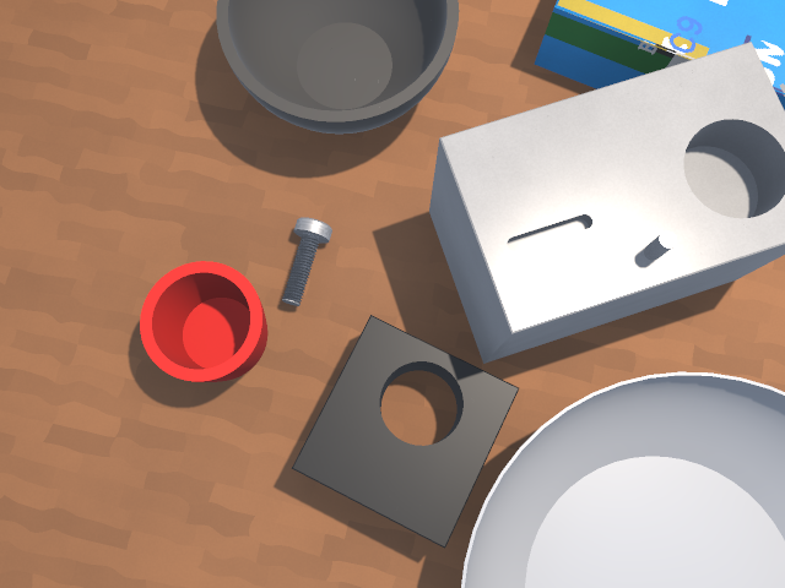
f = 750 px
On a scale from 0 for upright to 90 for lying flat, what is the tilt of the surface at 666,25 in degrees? 90
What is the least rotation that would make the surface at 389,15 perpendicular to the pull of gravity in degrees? 49
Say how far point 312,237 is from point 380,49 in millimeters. 92
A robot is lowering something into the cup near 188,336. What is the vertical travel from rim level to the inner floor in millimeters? 30
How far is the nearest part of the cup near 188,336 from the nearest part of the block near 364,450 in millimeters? 32
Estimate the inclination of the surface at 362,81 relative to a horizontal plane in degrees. 0
